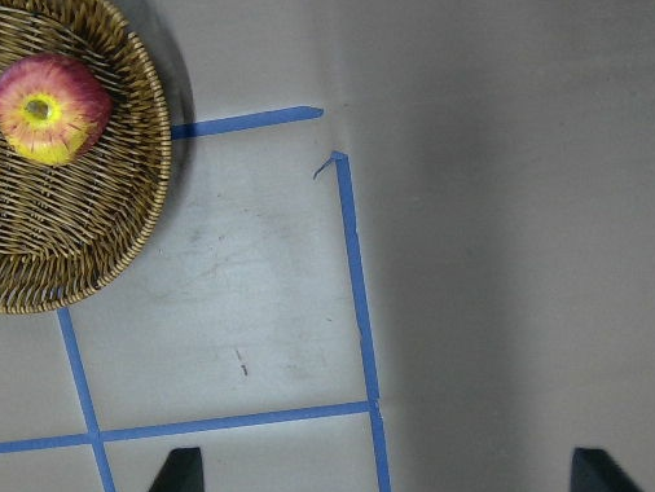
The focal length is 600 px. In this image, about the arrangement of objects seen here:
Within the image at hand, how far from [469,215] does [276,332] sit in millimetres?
172

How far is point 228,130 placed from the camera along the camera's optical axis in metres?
0.438

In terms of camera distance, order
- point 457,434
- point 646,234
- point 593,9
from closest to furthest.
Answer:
1. point 593,9
2. point 646,234
3. point 457,434

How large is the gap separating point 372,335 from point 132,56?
0.264m

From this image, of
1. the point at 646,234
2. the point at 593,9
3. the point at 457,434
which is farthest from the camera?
the point at 457,434

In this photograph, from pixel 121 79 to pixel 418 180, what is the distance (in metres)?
0.223

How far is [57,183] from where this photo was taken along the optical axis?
44.5cm

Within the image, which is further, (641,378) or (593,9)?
(641,378)

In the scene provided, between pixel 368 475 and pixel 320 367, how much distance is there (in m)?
0.104

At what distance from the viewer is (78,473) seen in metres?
0.498

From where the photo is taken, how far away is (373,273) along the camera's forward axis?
1.497 feet

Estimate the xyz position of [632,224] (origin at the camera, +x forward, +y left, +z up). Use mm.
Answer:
(444, -226, 16)

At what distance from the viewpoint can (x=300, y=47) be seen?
0.425m

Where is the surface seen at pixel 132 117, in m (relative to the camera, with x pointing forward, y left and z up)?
(0.430, 0.139, 0.092)

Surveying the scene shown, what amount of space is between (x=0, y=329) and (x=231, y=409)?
0.194 m

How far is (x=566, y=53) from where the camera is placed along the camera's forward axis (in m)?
0.421

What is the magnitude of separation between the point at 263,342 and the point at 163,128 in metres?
0.179

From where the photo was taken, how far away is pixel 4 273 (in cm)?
44.8

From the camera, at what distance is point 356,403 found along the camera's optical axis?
1.568 ft

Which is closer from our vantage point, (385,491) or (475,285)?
(475,285)

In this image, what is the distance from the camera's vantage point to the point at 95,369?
1.569 ft

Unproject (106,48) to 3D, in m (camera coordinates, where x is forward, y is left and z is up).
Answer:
(0.415, 0.151, 0.135)

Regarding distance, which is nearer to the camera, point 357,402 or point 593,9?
point 593,9
